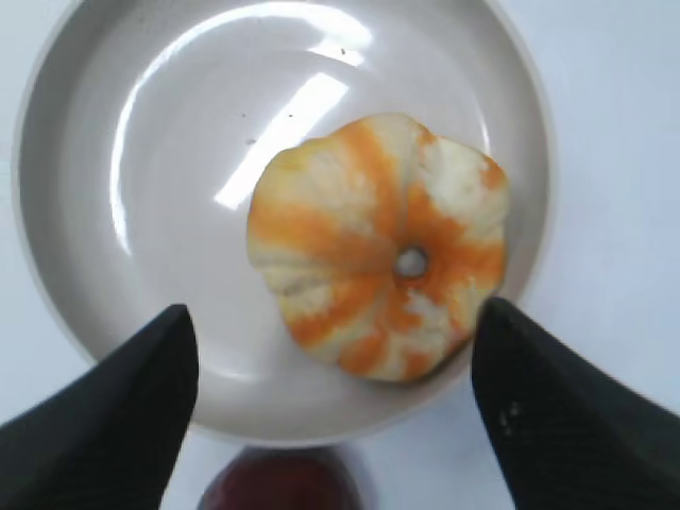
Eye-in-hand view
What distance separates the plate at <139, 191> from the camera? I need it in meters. About 0.223 meters.
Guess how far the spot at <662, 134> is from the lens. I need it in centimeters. About 20.6 centimeters.
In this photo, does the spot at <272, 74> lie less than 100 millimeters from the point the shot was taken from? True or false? False.
